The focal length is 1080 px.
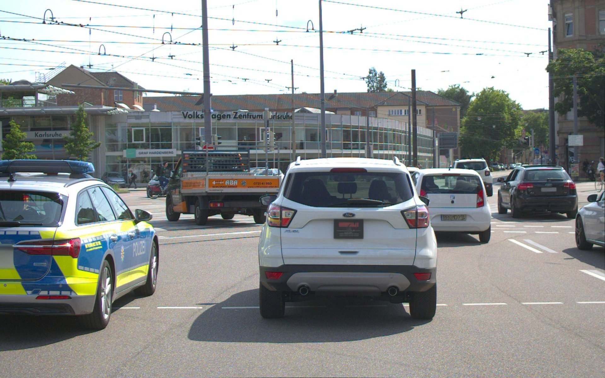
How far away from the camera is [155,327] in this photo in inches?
418

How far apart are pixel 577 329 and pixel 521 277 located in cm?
502

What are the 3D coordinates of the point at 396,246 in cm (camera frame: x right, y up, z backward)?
(90, -57, -1011)

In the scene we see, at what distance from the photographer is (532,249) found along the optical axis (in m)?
20.3

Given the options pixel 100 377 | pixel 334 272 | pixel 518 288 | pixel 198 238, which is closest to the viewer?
pixel 100 377

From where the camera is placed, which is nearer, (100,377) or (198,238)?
(100,377)

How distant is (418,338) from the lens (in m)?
10.0

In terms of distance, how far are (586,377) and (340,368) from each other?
1.86 metres

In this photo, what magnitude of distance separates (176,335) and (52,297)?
1481 millimetres

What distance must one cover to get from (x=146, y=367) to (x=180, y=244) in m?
12.4

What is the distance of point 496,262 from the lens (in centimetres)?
1794

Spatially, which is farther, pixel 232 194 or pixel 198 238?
pixel 232 194

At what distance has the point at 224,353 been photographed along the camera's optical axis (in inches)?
358

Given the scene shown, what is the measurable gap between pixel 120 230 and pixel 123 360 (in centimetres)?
243

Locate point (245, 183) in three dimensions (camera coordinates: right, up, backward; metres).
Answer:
(-1.38, 0.03, -26.97)

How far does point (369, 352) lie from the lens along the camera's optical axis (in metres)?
9.15

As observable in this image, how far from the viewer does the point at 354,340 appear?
983cm

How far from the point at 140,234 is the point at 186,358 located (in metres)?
3.27

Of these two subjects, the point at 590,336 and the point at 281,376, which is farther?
the point at 590,336

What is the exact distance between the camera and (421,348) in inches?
369

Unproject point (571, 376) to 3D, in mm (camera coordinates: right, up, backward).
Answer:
(2036, -1430, -8126)

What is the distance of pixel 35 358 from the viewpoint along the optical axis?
29.0 feet

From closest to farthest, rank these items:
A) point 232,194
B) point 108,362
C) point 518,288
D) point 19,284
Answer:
point 108,362 < point 19,284 < point 518,288 < point 232,194
